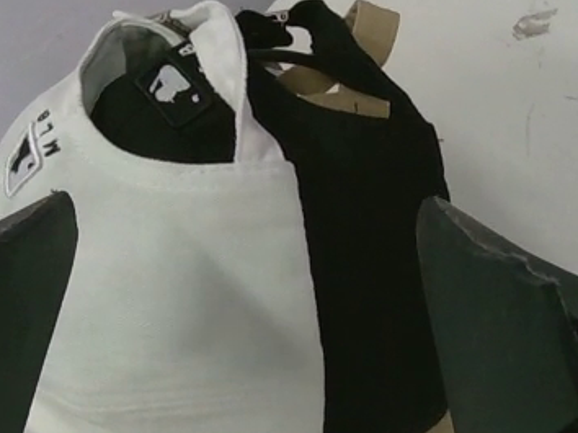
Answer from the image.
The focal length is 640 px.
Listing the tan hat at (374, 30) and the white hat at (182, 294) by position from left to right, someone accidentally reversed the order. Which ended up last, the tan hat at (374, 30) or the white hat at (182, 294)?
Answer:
The white hat
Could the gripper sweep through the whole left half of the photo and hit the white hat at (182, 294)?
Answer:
Yes
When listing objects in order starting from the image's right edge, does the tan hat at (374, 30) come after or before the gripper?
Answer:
Before
